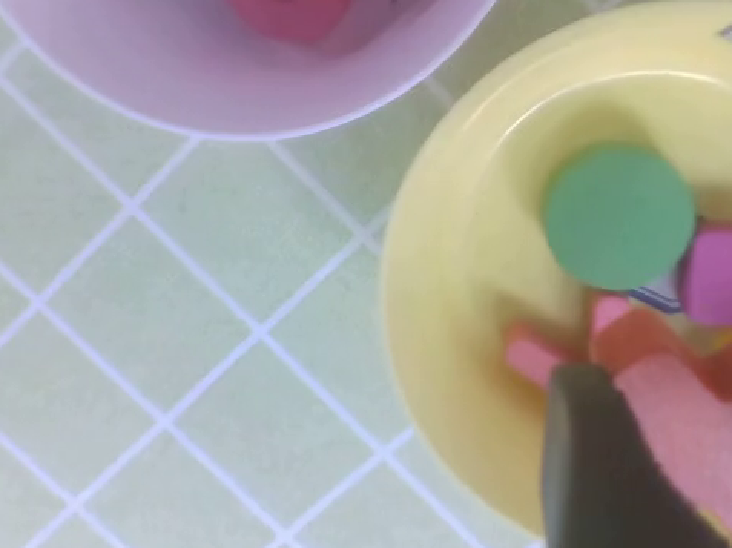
**Question:** Using depth, how far is the point at (347,297) from the bowl at pixel (456,263), in metres?
**Answer:** roughly 0.03 metres

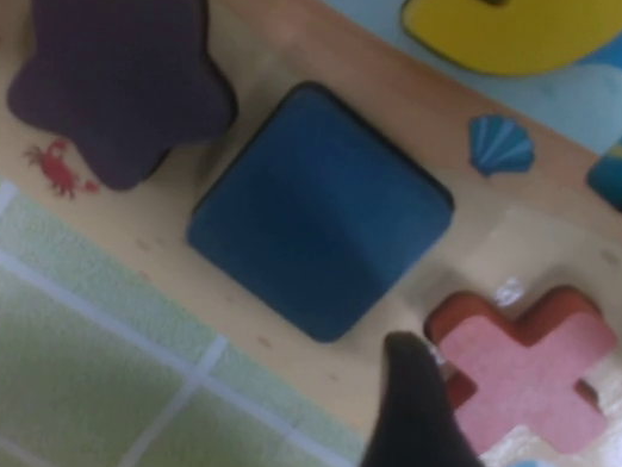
**Question:** Using depth, how far is the cross at pixel (532,361) from the point at (379,99), in metres?
**Answer:** roughly 0.05 metres

